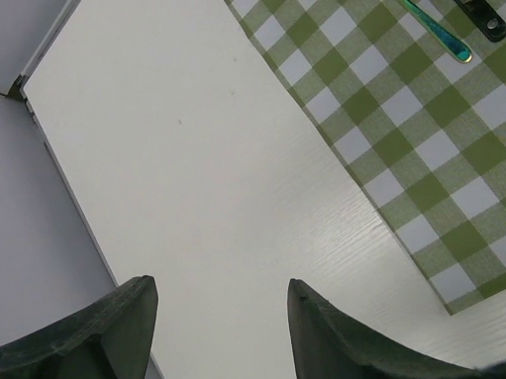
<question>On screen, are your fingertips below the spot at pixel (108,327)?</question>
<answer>No.</answer>
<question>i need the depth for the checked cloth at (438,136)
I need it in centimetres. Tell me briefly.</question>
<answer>Roughly 31.3 cm from the viewpoint.</answer>
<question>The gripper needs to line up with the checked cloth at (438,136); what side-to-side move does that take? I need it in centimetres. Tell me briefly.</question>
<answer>Just about 17.0 cm right.</answer>
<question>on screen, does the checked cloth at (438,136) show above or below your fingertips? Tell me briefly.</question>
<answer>The checked cloth at (438,136) appears above the fingertips in the photo.</answer>
